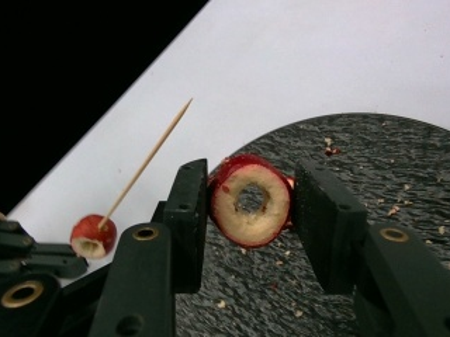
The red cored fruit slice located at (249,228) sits 101 mm from the camera.
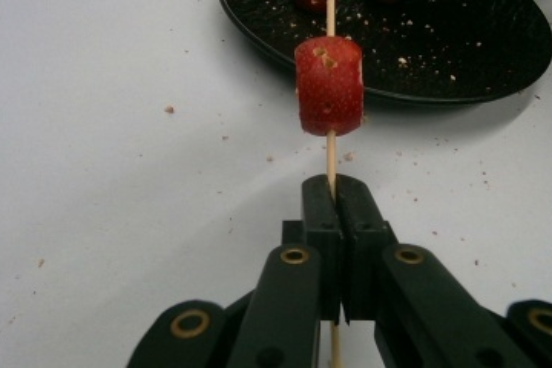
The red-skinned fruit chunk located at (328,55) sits 84 mm from the camera.
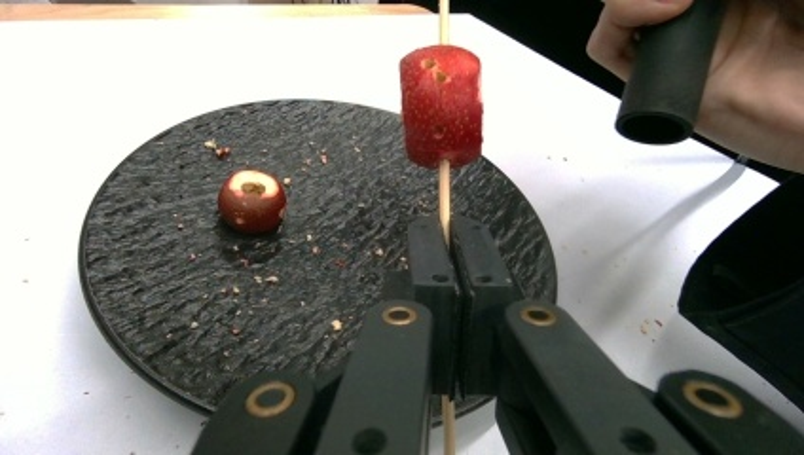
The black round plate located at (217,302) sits 157 mm from the camera.
